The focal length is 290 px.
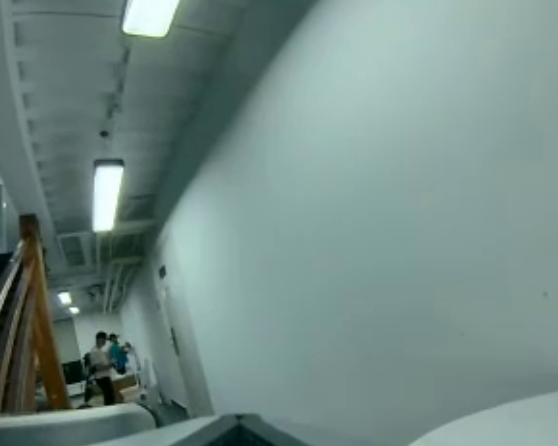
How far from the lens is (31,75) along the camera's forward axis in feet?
3.924

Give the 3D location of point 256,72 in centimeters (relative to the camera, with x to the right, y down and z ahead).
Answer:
(-9.8, -75.2, 139.9)

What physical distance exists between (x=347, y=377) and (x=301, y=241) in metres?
0.603

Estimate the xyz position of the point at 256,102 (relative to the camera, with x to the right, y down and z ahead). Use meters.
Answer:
(-0.102, -0.597, 1.419)

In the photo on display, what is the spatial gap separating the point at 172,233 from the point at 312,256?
193.0 cm

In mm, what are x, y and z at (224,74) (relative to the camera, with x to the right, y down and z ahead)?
(-306, -889, 1650)

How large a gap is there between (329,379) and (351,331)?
0.936ft

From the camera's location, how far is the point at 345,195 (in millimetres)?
1037

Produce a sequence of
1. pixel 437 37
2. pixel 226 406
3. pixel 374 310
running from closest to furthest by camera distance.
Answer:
1. pixel 437 37
2. pixel 374 310
3. pixel 226 406

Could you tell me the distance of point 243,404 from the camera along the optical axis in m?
1.836

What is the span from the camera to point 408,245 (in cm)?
84.6

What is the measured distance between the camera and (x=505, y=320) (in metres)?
0.614

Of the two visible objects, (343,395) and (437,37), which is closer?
(437,37)

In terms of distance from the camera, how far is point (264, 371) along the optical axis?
155.7cm

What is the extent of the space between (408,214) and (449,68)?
42.0 centimetres

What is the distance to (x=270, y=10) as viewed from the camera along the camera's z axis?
1.262m

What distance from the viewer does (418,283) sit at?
2.697 feet

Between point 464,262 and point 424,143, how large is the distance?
0.342 metres

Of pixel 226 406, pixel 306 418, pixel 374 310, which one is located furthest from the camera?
pixel 226 406

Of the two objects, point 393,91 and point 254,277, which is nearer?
point 393,91

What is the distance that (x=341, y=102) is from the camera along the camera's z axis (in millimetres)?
1016

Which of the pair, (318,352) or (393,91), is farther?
(318,352)

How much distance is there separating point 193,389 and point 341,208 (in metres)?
2.812
